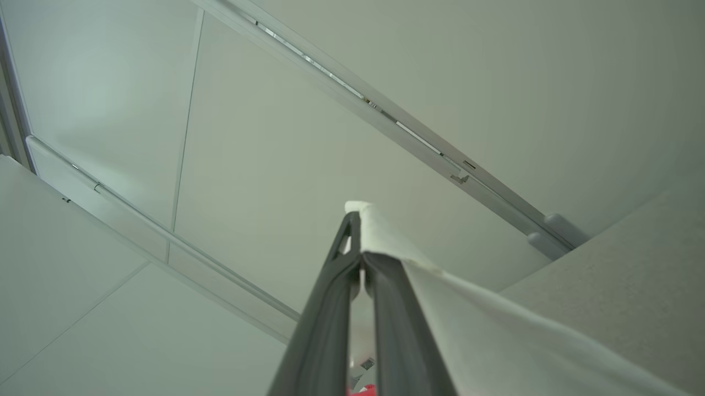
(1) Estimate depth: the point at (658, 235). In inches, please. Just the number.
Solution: 11.0
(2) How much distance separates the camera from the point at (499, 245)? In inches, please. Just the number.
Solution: 26.6
